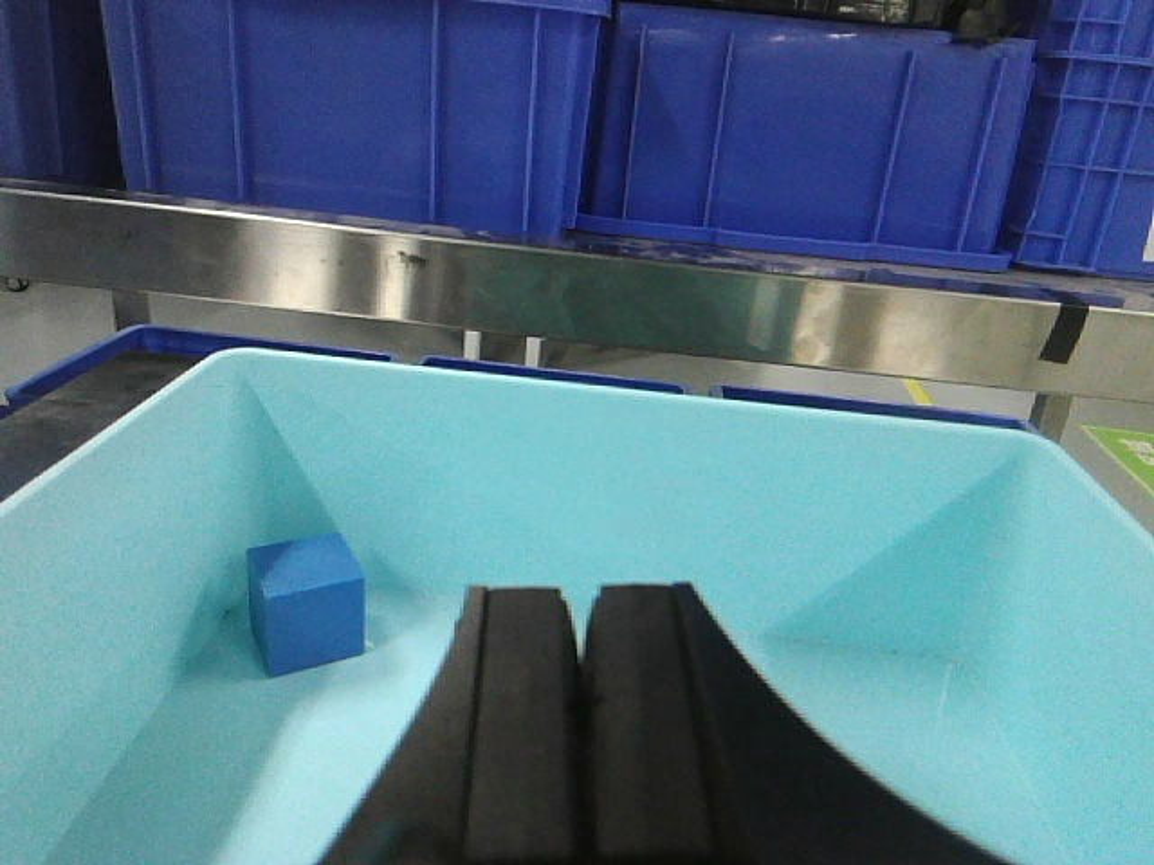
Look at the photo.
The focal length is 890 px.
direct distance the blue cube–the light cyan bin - 8 in
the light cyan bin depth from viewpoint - 14 in
